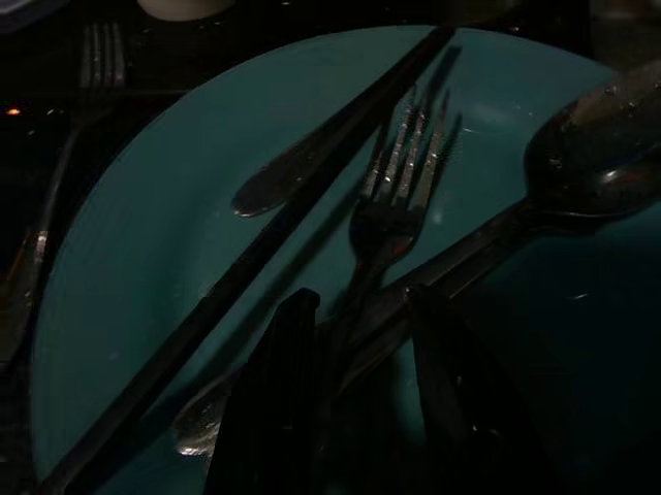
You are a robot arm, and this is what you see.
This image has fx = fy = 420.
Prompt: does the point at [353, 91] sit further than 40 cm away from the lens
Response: No.

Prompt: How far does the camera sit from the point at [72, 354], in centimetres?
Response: 12.1 cm.

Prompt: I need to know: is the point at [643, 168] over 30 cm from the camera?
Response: No.

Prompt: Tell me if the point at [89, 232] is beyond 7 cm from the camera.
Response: Yes.

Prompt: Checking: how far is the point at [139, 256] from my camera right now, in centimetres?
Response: 14.4 cm.

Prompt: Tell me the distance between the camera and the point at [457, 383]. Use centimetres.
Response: 7.4 cm.

